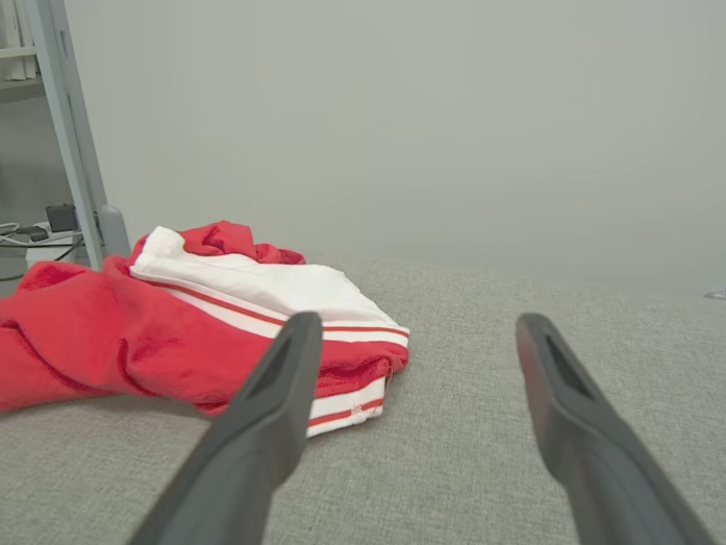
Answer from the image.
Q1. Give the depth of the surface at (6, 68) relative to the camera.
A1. 270 cm

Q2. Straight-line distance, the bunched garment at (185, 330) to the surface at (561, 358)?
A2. 24 cm

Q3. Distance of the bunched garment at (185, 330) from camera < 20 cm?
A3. No

